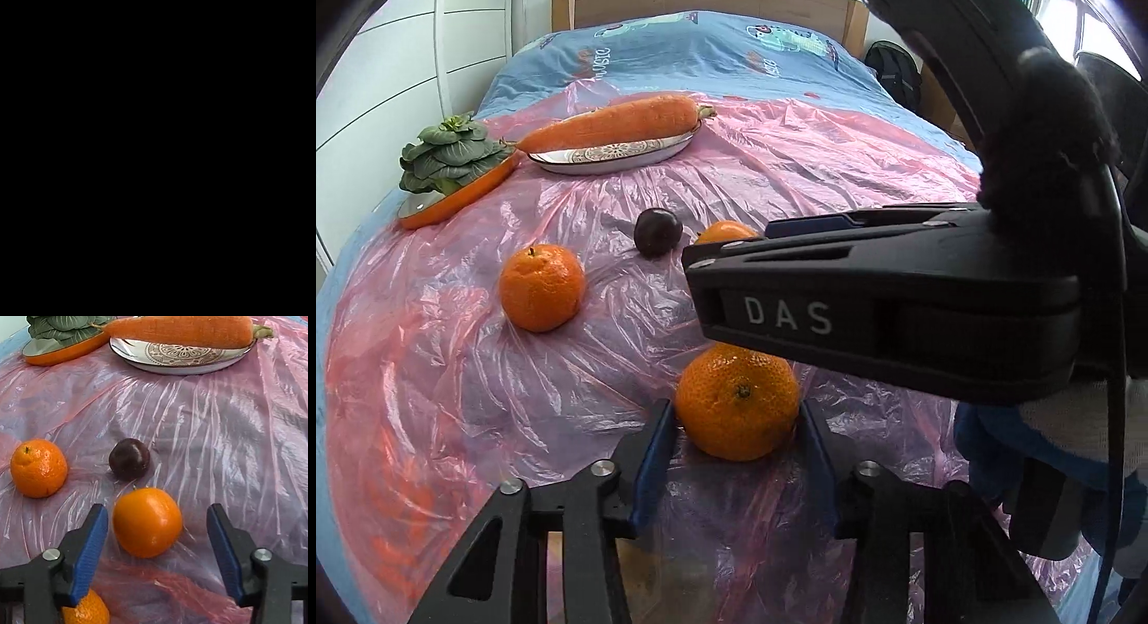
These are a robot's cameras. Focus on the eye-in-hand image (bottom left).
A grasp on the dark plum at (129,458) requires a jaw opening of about 2.9 centimetres.
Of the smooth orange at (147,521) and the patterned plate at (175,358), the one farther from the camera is the patterned plate.
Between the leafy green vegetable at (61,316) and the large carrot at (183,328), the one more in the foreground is the large carrot.
